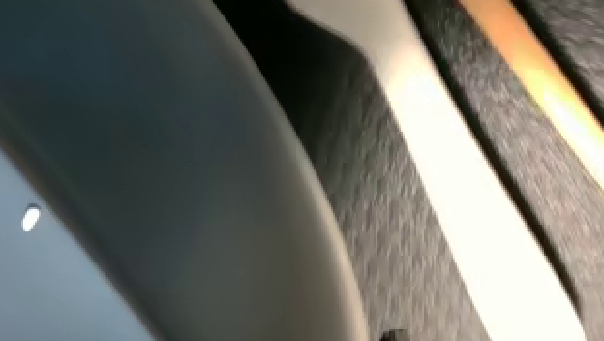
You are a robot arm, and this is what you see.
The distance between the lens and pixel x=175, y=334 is 5cm.
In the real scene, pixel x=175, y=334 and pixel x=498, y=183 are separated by 10cm, point to point.
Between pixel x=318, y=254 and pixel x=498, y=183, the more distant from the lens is pixel x=498, y=183.
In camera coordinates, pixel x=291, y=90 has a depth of 14cm.
